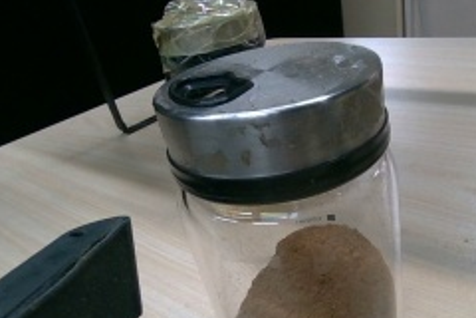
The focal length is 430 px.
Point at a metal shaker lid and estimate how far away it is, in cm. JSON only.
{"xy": [272, 116], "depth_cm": 8.2}
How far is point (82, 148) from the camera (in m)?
0.395
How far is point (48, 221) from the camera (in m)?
0.285
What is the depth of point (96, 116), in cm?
47.5
